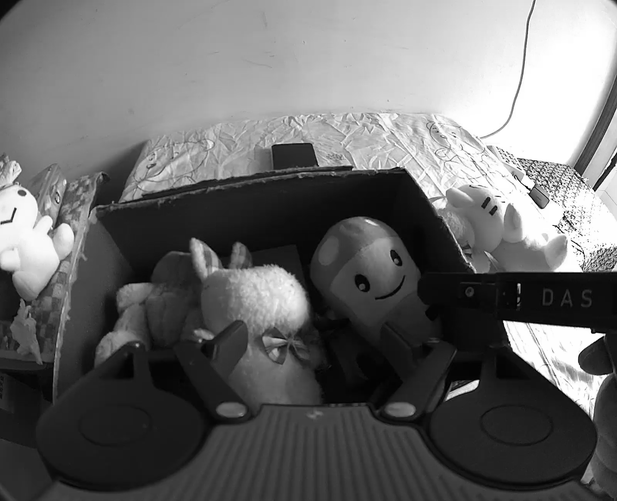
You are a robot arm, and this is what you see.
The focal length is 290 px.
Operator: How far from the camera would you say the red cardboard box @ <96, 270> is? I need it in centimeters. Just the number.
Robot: 19.2
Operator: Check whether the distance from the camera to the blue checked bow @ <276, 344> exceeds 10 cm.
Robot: yes
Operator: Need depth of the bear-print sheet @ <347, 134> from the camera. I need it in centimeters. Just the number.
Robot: 52.8
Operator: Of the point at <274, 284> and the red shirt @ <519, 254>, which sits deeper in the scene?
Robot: red shirt @ <519, 254>
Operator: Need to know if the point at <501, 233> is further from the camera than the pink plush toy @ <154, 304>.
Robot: yes
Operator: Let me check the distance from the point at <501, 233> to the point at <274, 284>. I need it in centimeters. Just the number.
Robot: 27.7
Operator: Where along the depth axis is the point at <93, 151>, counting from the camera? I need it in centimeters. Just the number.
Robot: 48.0
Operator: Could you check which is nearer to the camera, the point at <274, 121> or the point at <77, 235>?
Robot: point at <77, 235>
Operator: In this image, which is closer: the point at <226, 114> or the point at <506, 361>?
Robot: point at <506, 361>
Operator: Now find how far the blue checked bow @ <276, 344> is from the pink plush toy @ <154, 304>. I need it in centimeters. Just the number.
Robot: 10.5
